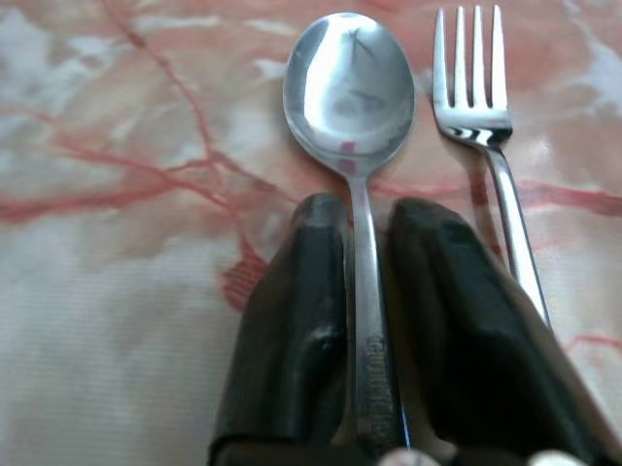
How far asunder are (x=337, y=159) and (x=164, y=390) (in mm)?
75

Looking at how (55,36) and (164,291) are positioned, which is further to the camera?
(55,36)

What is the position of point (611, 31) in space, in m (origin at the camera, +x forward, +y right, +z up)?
(0.152, 0.117, 0.076)

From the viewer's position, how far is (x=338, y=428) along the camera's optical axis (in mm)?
69

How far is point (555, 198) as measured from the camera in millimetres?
111

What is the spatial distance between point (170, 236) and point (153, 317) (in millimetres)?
23

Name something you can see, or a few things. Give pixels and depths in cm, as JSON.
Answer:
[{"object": "spoon", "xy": [350, 82], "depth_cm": 12.7}, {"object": "fork", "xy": [475, 119], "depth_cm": 12.5}]

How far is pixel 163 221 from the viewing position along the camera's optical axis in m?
0.110

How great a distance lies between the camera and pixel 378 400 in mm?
70

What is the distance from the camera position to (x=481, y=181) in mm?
117

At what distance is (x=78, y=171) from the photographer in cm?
11.9

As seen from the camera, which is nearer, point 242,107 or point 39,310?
point 39,310

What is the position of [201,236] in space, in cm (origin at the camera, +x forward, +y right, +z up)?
(10.7, -3.0, -0.2)

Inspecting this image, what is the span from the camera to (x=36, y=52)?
0.480 ft

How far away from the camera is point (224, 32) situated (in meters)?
0.150

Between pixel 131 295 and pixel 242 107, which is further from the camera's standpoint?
pixel 242 107

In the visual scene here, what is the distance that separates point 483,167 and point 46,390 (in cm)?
12.8

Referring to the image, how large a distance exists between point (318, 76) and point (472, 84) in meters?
0.053
